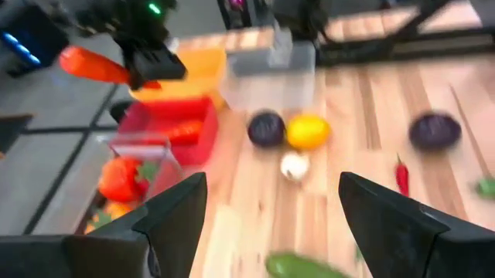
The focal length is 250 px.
Swiping the yellow-green fruit at pixel x=308, y=127 toward the gripper: right or left, from the camera's view?

left

If the photo were a map with north at the top, would the green cucumber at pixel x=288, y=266 be south of the yellow-green fruit at pixel x=308, y=127?

yes

